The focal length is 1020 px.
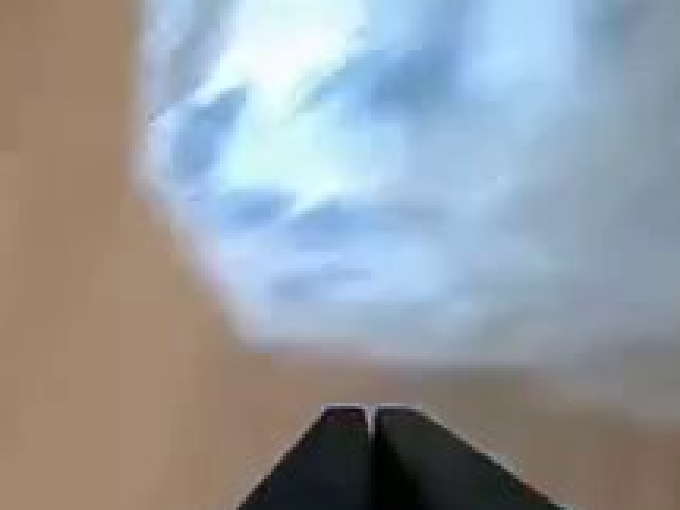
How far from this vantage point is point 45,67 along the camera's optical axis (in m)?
0.24

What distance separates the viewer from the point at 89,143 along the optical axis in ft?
0.77

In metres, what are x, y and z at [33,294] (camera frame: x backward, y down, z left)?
(-0.219, 0.009, 0.067)

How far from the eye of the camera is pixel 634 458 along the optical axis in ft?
0.65

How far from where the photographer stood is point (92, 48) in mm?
246

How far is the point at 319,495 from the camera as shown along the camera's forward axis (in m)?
0.08

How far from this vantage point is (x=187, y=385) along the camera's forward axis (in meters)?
0.21

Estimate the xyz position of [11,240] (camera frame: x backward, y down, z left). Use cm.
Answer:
(-22.5, -0.3, 7.4)

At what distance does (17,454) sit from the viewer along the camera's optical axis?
0.20 meters

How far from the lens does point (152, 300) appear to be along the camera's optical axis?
0.712 feet

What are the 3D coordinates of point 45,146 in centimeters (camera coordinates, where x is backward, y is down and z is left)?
(-23.5, -2.5, 6.9)

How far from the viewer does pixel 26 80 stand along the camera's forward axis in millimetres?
243
